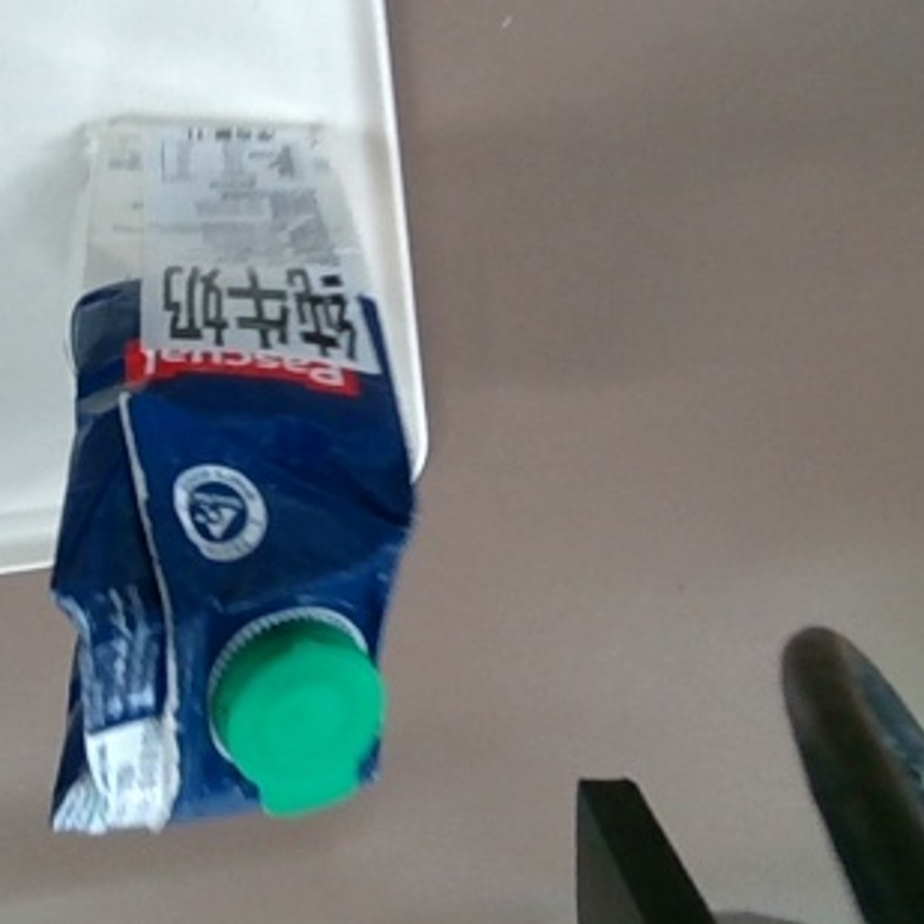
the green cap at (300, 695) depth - 17 cm
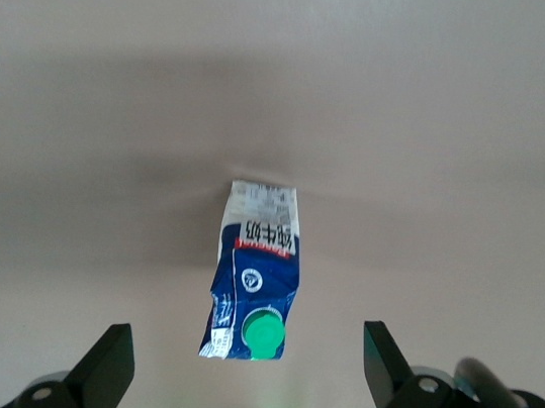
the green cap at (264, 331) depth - 29 cm
